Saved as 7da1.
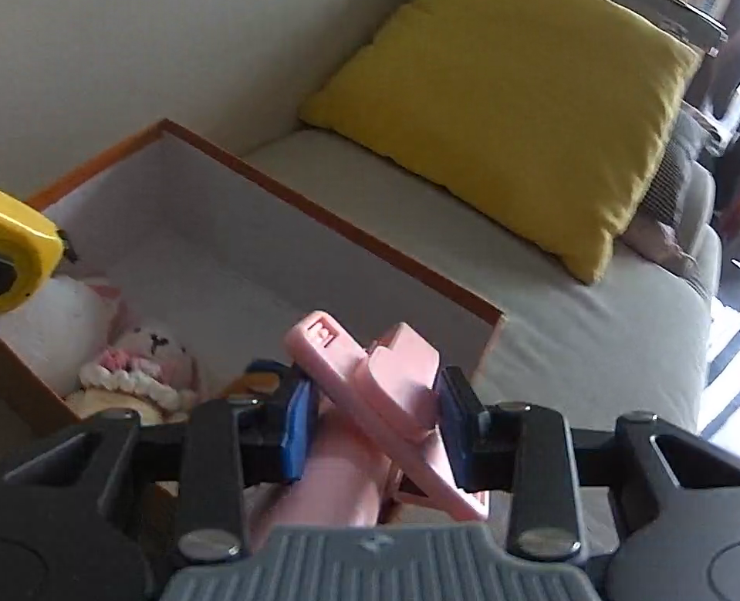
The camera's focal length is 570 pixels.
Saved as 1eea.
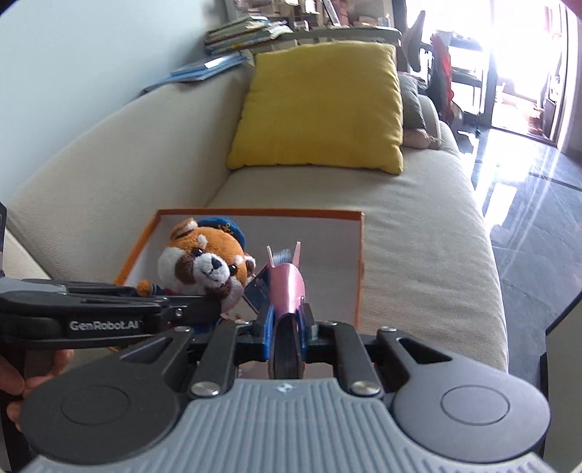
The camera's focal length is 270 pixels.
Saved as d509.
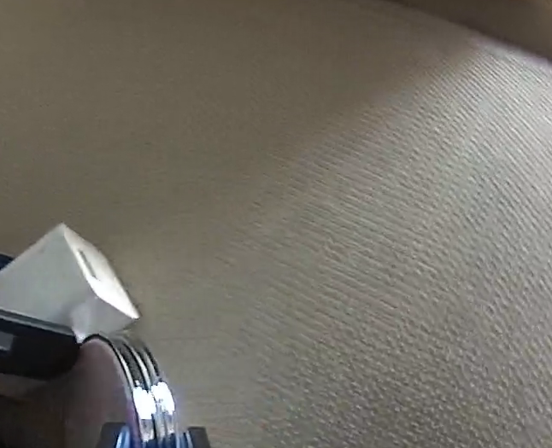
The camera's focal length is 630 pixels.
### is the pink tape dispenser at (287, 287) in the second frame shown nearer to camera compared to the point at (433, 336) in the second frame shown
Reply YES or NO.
YES.

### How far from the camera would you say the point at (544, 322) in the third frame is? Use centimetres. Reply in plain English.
About 20.4 cm from the camera.

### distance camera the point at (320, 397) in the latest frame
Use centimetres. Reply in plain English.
That's 19.8 cm.

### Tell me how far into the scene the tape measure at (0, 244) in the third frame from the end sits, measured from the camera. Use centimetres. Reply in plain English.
Maybe 19.2 cm.

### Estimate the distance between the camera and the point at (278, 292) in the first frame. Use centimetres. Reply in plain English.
Estimated at 44.1 cm.

